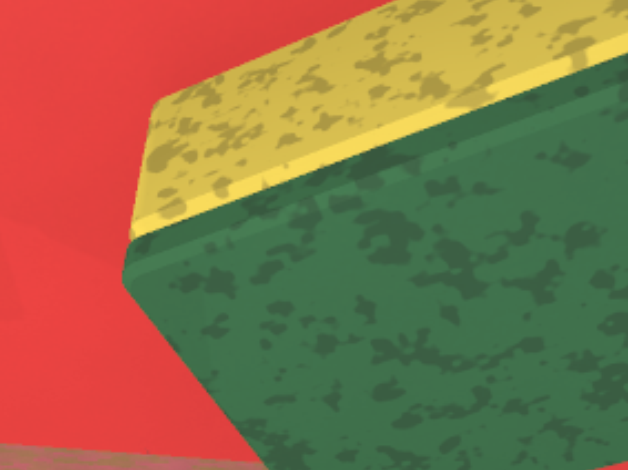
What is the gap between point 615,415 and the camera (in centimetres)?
10.0

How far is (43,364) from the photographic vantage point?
5.50 inches

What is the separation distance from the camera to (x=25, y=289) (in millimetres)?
129

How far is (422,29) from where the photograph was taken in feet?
0.302

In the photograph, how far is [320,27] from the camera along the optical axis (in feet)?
0.340

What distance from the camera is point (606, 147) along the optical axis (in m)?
0.075

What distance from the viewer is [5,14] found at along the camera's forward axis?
0.328 ft

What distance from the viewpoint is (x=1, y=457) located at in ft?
5.038
